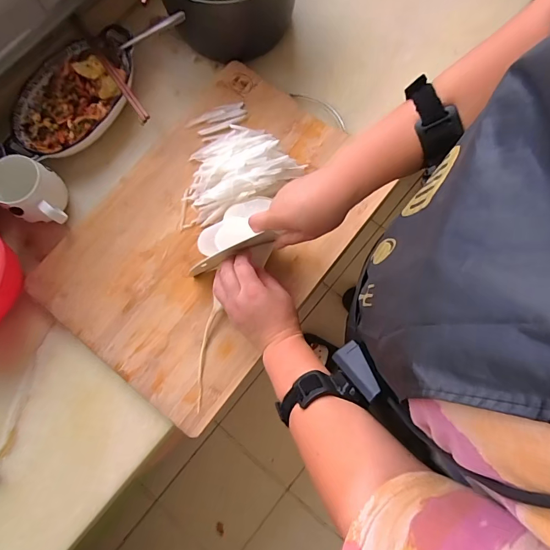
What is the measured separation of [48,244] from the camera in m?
0.571

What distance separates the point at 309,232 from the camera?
424 mm

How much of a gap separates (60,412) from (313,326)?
34.10 inches

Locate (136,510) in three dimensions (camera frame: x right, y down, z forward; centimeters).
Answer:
(-44.0, 75.0, 119.4)

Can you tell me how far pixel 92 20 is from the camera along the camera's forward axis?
0.615m

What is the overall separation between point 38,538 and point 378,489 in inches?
19.41

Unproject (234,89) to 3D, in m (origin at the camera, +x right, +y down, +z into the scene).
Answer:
(-0.066, -0.300, 0.607)

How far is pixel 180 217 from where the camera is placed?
0.562m

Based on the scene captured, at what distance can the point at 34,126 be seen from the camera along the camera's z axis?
0.587 meters

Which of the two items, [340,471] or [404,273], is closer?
[404,273]

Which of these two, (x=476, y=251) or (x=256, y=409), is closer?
(x=476, y=251)

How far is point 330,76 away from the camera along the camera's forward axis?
0.639 m

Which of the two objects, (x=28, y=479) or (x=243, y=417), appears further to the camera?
(x=243, y=417)

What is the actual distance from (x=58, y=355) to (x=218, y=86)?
48.0cm

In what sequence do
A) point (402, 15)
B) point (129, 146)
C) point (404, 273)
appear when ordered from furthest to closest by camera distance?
point (402, 15) > point (129, 146) > point (404, 273)

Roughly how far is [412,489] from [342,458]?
65 millimetres

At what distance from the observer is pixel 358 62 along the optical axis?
0.651m

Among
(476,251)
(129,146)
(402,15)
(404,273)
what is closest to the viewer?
(476,251)

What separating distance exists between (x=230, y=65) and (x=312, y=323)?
0.859 meters

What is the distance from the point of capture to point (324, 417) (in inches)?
13.15

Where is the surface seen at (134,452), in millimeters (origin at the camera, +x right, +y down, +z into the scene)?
(-190, 240, 507)

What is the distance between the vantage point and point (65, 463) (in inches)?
19.96

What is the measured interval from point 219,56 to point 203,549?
1309 mm
